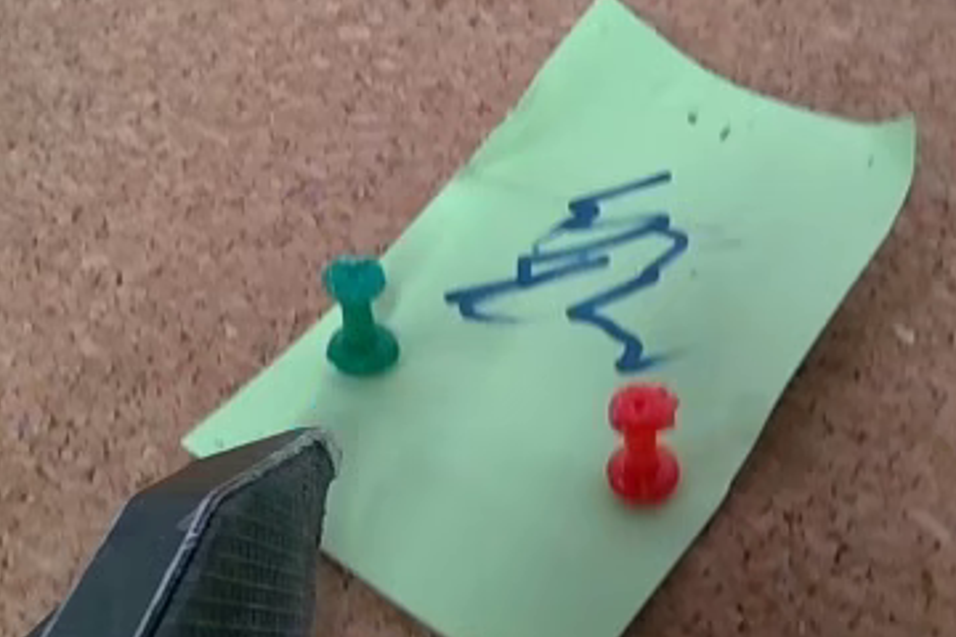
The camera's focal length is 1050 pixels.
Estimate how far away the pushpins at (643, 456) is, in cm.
10.9
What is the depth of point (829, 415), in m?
0.112
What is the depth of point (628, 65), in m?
0.140
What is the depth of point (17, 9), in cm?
15.9
